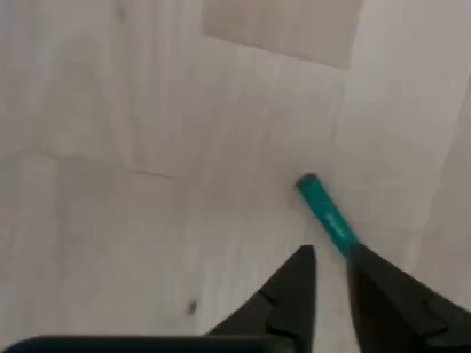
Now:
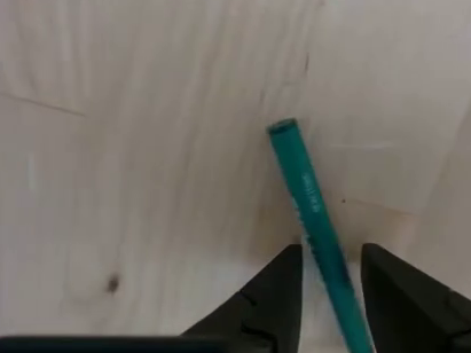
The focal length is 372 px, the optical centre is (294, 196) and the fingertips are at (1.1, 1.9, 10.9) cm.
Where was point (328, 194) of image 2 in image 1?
[352, 223]
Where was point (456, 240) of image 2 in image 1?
[450, 249]
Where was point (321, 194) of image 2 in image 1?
[347, 225]
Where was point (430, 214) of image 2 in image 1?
[429, 232]
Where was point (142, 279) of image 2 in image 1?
[215, 303]
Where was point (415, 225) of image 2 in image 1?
[419, 240]
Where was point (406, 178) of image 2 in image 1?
[408, 206]
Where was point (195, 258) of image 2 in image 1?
[254, 282]
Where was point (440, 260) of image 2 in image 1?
[441, 265]
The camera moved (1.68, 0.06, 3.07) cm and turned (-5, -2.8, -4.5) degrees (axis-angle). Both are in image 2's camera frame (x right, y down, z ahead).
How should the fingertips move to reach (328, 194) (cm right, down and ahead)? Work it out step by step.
Match in image 1: (352, 223)
Lens distortion: small
With the camera's turn undone = (352, 223) rotated by (5, 2.8, 4.5) degrees = (370, 196)
Disparity in x = 370 - 328 = 42 px
Pixels from centre = 370 - 294 = 76 px
Depth = (focal length × move right - pixels from centre × move ahead) / disparity = (372 × 1.68 - 76 × 3.07) / 42 = (624.96 - 233.32) / 42 = 391.64 / 42 = 9.3 cm
Right of the camera = (x - centre x) × depth / focal length = (328 - 294) × 9.3 / 372 = 0.9 cm
Down from the camera = (y - centre y) × depth / focal length = (194 - 196) × 9.3 / 372 = -0.1 cm
Offset = (right, down, depth) - fingertips = (0.9, -0.1, 9.3) - (1.1, 1.9, 10.9) = (-0.2, -2.0, -1.6) cm
Between the fingers? no
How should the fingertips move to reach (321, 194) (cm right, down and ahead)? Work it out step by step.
Match in image 1: (347, 225)
Lens distortion: small
With the camera's turn undone = (347, 225) rotated by (5, 2.8, 4.5) degrees = (364, 197)
Disparity in x = 364 - 321 = 43 px
Pixels from centre = 364 - 294 = 70 px
Depth = (focal length × move right - pixels from centre × move ahead) / disparity = (372 × 1.68 - 70 × 3.07) / 43 = (624.96 - 214.9) / 43 = 410.06 / 43 = 9.5 cm
Right of the camera = (x - centre x) × depth / focal length = (321 - 294) × 9.5 / 372 = 0.7 cm
Down from the camera = (y - centre y) × depth / focal length = (194 - 196) × 9.5 / 372 = -0.1 cm
Offset = (right, down, depth) - fingertips = (0.7, -0.1, 9.5) - (1.1, 1.9, 10.9) = (-0.4, -2.0, -1.4) cm
Between the fingers? no
